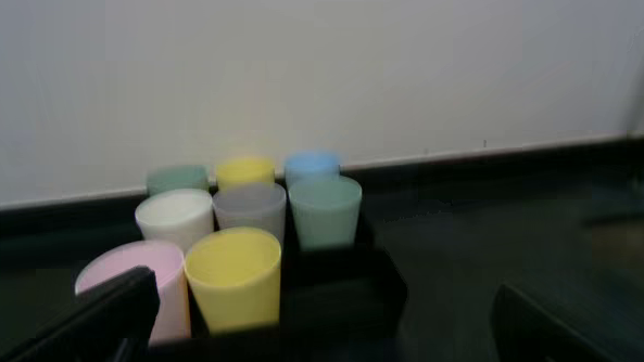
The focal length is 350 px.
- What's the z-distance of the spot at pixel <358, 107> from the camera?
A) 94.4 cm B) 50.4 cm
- B
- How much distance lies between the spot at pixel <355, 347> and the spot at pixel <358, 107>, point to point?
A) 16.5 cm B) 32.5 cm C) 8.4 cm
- B
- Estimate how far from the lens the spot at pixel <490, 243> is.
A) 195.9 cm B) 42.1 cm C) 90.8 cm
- B
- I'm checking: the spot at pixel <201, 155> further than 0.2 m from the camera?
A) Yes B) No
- A
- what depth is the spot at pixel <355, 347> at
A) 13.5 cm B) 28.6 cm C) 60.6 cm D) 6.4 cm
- B
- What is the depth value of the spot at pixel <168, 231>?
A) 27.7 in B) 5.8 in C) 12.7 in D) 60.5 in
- C
